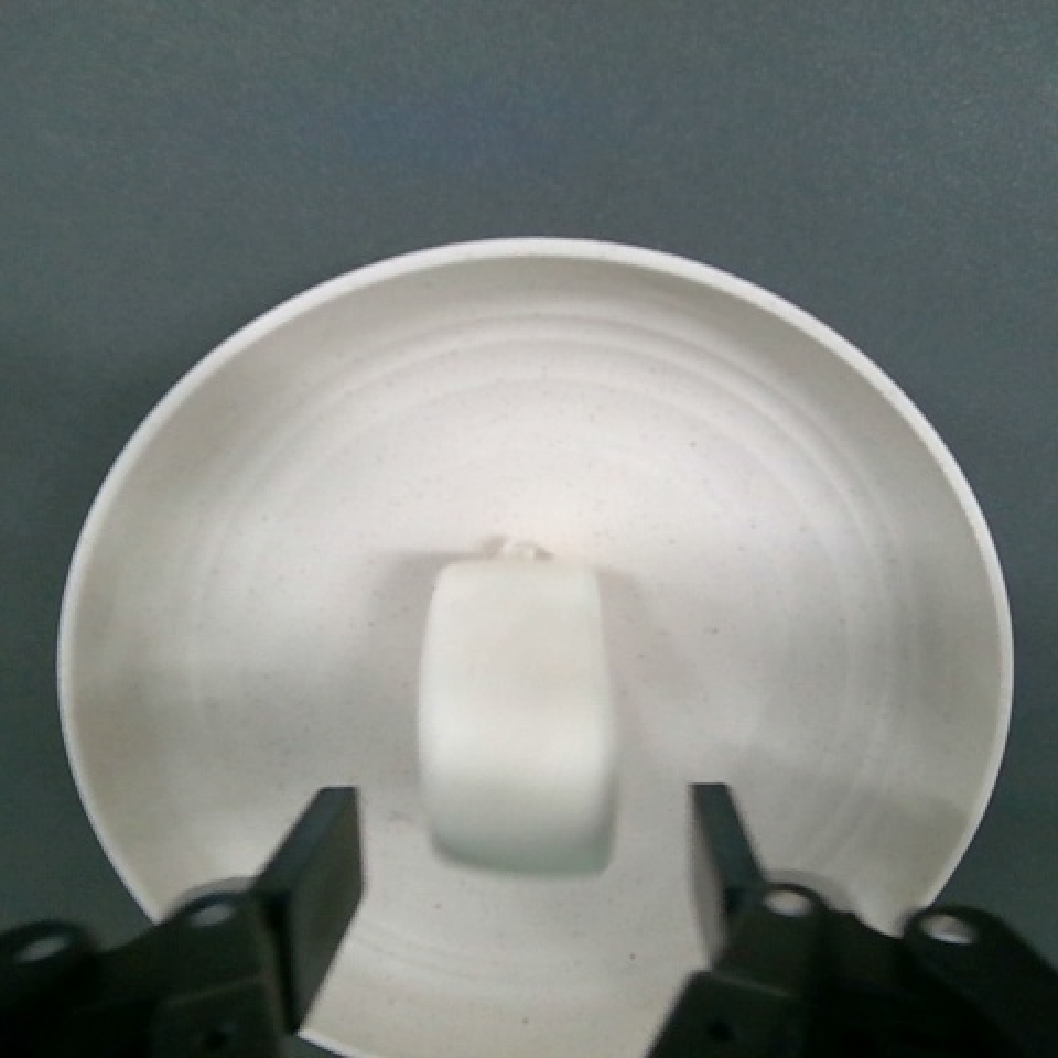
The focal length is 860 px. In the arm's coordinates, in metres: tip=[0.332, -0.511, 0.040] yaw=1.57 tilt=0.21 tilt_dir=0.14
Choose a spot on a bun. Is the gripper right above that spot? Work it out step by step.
Bun: pixel (512, 710)
Going straight down, the gripper lands at: (526, 858)
Error right in the image ≈ -0.002 m
Error up in the image ≈ 0.028 m
Image right, in the arm's axes = (cos(yaw), sin(yaw)) = (cos(1.57), sin(1.57)) = (0.001, 1.000)
Image up, in the arm's axes = (-sin(yaw), cos(yaw)) = (-1.000, 0.001)
Move = error right · image right + error up · image up = -0.002 · (0.001, 1.000) + 0.028 · (-1.000, 0.001) = (-0.028, -0.002) m
Goal = tip + move = (0.332, -0.511) + (-0.028, -0.002) = (0.304, -0.513) m
Length of the move = √((-0.028)² + (-0.002)²) = 0.028 m
Lined up (within 0.02 m)? 0.028 ≥ 0.02, so no
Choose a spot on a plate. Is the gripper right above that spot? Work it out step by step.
Plate: pixel (532, 397)
Going straight down, the gripper lands at: (526, 858)
Error right in the image ≈ 0.003 m
Error up in the image ≈ 0.084 m
Image right, in the arm's axes = (cos(yaw), sin(yaw)) = (cos(1.57), sin(1.57)) = (0.001, 1.000)
Image up, in the arm's axes = (-sin(yaw), cos(yaw)) = (-1.000, 0.001)
Move = error right · image right + error up · image up = 0.003 · (0.001, 1.000) + 0.084 · (-1.000, 0.001) = (-0.084, 0.003) m
Goal = tip + move = (0.332, -0.511) + (-0.084, 0.003) = (0.248, -0.508) m
Length of the move = √((-0.084)² + 0.003²) = 0.084 m
Lined up (within 0.02 m)? 0.084 ≥ 0.02, so no
